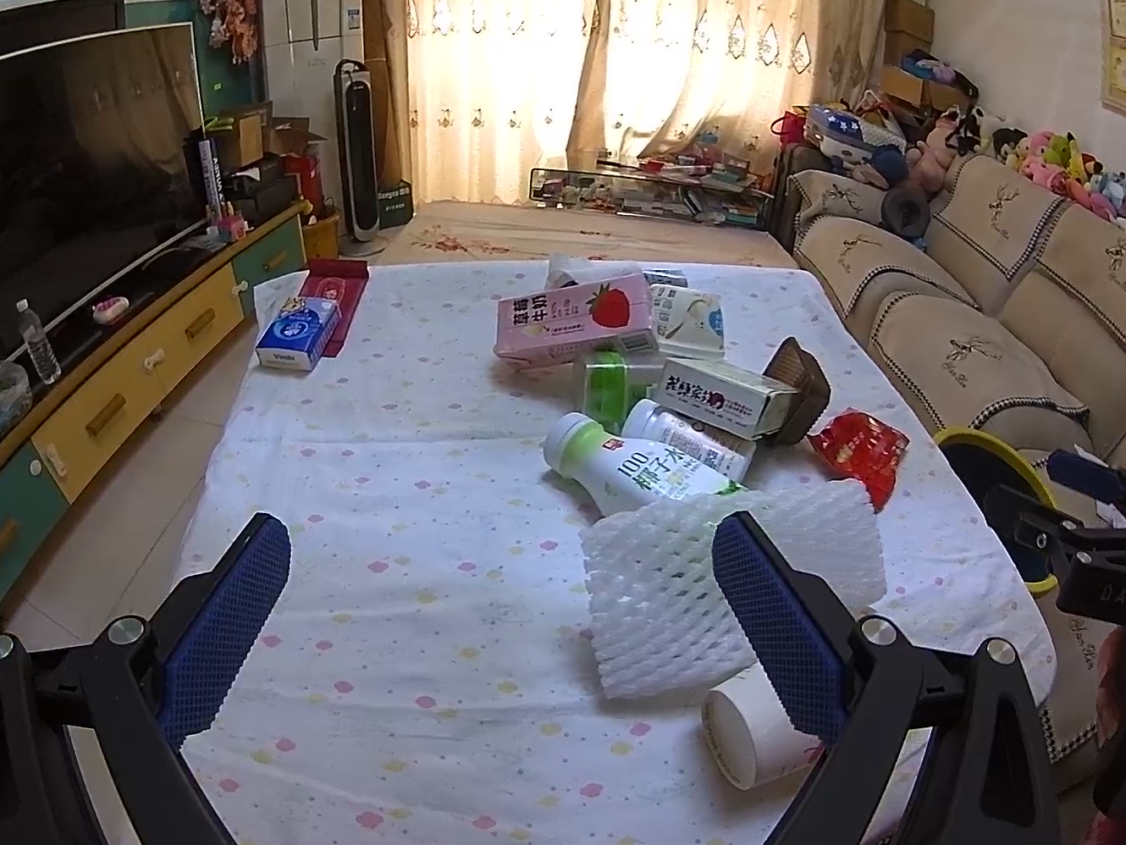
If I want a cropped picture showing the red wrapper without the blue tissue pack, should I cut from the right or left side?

Left

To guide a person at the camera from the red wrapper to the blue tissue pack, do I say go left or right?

Left

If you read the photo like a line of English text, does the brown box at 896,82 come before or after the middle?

After

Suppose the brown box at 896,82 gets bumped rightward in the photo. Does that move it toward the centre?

No

